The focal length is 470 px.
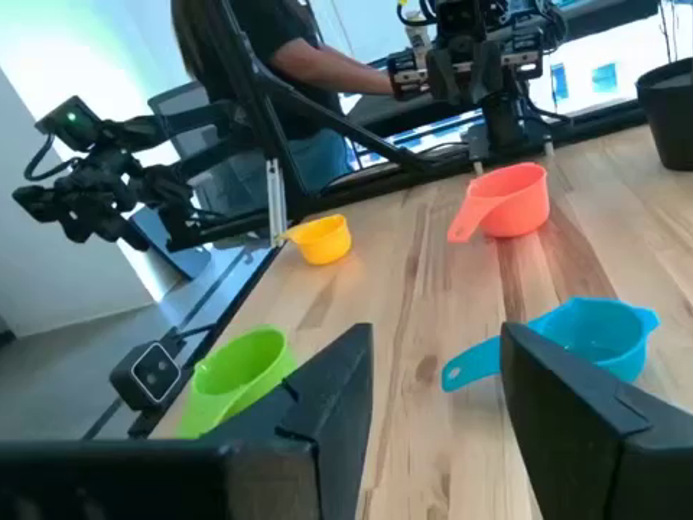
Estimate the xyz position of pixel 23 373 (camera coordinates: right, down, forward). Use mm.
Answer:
(-1953, 692, 3066)

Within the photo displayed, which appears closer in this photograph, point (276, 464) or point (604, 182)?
point (276, 464)

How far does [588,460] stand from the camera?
6.4 centimetres

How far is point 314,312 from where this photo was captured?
0.512m

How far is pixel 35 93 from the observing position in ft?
8.859

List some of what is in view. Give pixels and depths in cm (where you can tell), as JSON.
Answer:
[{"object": "person", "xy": [275, 58]}, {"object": "teal cup", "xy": [585, 340], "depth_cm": 29.9}]

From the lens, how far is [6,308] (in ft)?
11.576

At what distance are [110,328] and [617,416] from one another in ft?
11.673

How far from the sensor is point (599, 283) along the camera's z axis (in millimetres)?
368

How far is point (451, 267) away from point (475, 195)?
0.084m

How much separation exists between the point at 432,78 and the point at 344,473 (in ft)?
1.757

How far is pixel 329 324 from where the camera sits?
0.478 metres

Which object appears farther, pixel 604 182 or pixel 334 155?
pixel 334 155

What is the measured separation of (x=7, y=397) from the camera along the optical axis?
112.29 inches

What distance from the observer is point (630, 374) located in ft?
0.850

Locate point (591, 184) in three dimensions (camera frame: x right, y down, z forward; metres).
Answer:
(0.293, -0.091, 0.531)

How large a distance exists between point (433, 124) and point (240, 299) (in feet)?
2.266

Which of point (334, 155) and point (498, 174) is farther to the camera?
point (334, 155)
